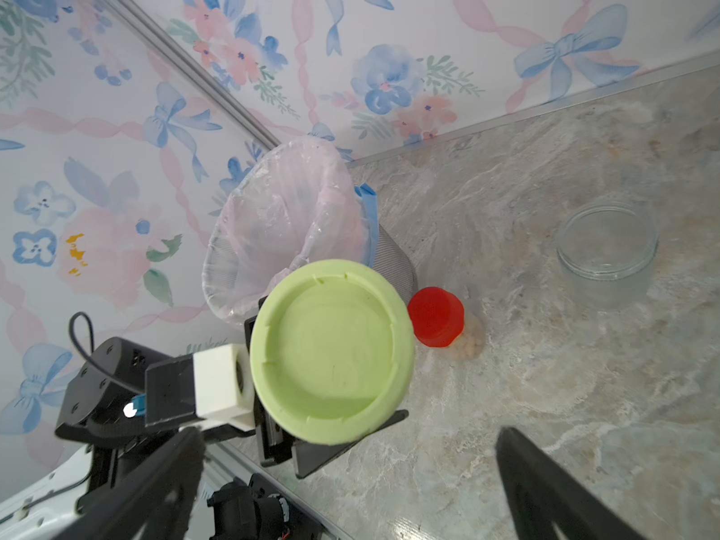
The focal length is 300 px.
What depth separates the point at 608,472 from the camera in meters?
0.34

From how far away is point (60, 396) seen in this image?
53.6 cm

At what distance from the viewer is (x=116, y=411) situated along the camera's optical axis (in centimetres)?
20.8

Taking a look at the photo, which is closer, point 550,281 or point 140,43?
point 550,281

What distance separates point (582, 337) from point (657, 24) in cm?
42.6

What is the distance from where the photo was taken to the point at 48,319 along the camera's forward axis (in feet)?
1.72

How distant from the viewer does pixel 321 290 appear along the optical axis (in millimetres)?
150

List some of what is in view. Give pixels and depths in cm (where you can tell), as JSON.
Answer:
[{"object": "red lid", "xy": [435, 314], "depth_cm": 38.5}, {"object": "empty clear jar", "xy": [606, 252]}]

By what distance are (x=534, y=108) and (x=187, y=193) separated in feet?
2.51

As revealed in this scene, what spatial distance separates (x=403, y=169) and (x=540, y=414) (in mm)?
528

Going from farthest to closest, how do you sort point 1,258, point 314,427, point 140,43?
point 140,43 > point 1,258 > point 314,427

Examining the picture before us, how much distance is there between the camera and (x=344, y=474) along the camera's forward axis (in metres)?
0.51

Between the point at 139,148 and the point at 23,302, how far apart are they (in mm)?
343

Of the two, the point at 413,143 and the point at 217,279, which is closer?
the point at 217,279

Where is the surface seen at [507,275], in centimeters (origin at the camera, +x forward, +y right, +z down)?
(48.1, 23.1, 0.8)

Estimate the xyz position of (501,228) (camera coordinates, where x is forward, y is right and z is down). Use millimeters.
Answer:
(518, 238, -66)

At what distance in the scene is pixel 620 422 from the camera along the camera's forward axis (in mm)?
344

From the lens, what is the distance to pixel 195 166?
735 mm
